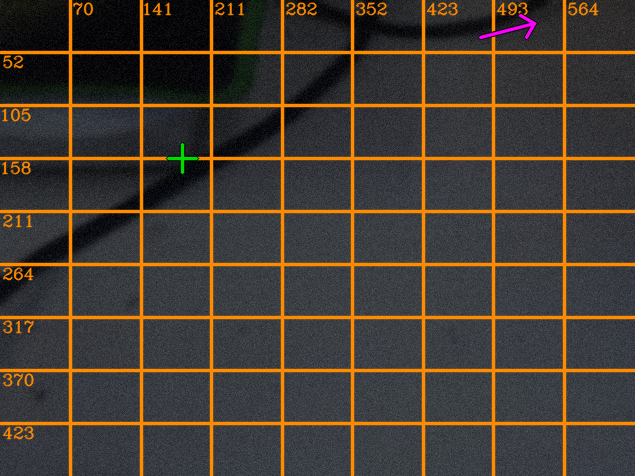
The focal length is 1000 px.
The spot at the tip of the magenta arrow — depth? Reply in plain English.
Somewhere near 41.2 centimetres.
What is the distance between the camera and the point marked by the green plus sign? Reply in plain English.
Looks like 34.5 centimetres.
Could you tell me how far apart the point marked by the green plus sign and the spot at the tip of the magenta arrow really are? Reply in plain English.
approx 16.5 centimetres
